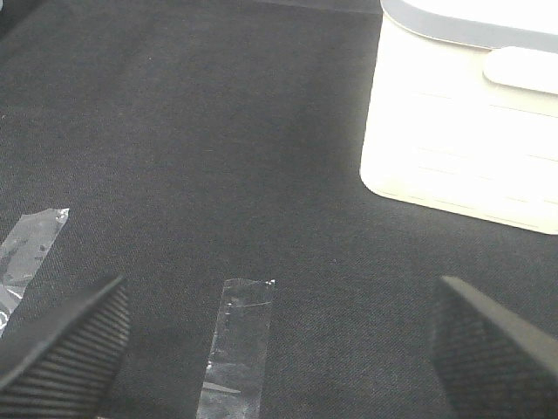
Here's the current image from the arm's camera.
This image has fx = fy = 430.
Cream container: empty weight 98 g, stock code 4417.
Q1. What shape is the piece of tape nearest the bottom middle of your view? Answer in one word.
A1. Rectangular

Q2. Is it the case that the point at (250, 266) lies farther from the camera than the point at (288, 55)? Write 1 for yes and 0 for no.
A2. 0

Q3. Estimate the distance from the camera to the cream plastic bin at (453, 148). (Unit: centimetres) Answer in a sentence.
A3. Looking through the camera, the cream plastic bin at (453, 148) is about 32.8 centimetres away.

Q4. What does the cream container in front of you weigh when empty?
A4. 98 g

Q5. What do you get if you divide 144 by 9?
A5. Dividing 144 by 9 gives 16.

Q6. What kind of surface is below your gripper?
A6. It is a flat surface covered with dark, woven-looking fabric.

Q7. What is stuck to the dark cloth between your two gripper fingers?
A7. A strip of clear tape

